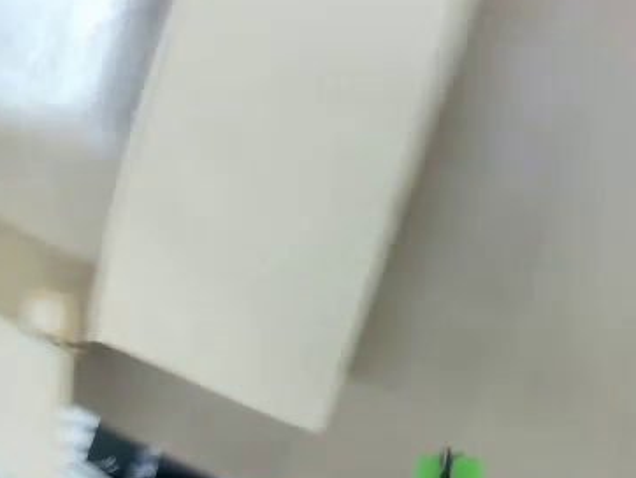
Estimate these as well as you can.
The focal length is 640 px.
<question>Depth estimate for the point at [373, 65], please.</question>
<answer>0.260 meters</answer>
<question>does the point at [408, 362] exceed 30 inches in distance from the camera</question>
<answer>no</answer>
